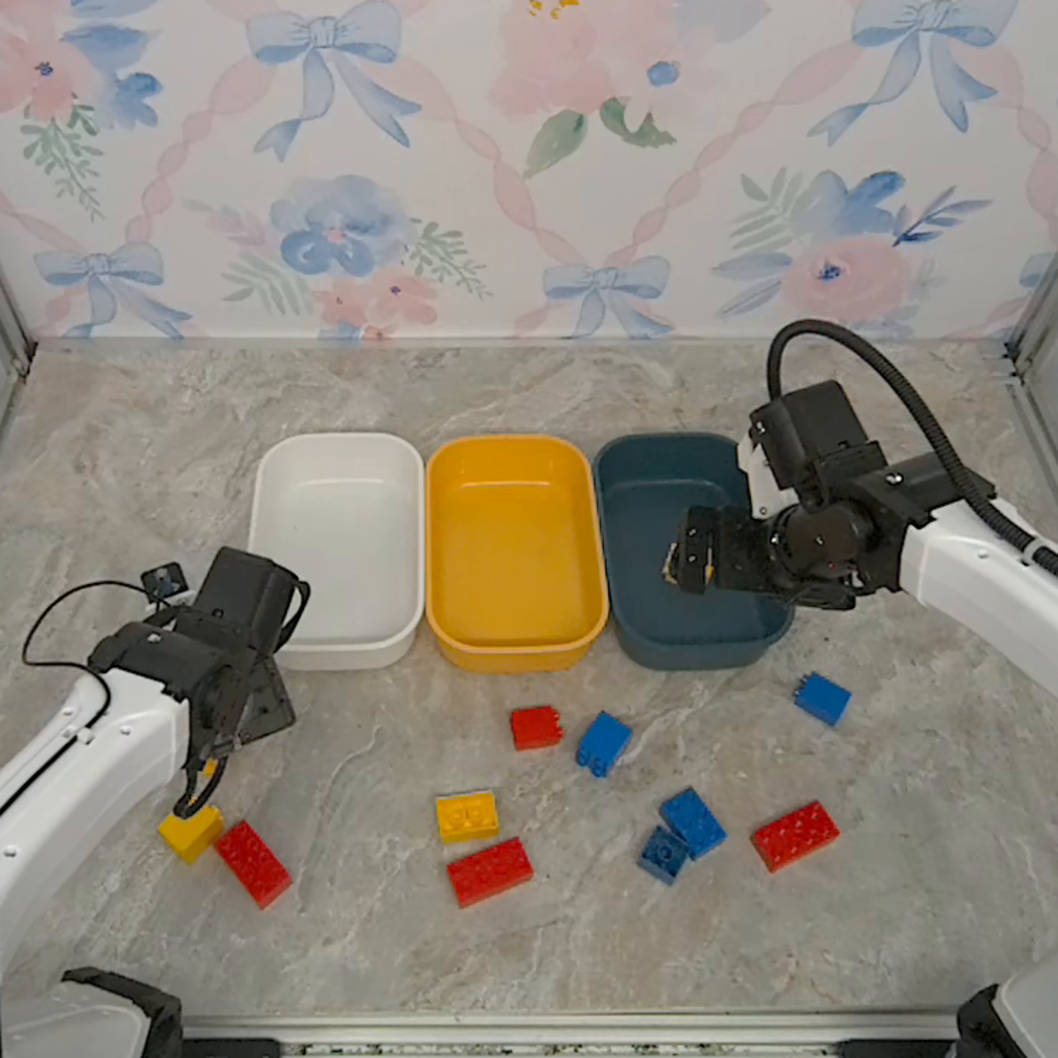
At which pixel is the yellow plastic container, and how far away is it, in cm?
(516, 533), 106.4 cm
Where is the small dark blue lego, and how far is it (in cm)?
(665, 855), 84.8 cm
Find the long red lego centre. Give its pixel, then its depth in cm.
(477, 879), 83.9 cm
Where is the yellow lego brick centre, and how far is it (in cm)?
(467, 816), 88.2 cm
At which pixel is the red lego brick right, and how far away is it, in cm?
(811, 829), 86.2 cm
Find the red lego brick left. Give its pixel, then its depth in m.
(249, 857), 0.845 m
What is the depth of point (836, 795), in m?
0.901
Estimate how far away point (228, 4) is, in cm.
95.8
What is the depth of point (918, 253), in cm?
116.6
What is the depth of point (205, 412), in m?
1.168
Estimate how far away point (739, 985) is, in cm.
80.8
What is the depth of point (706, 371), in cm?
121.6
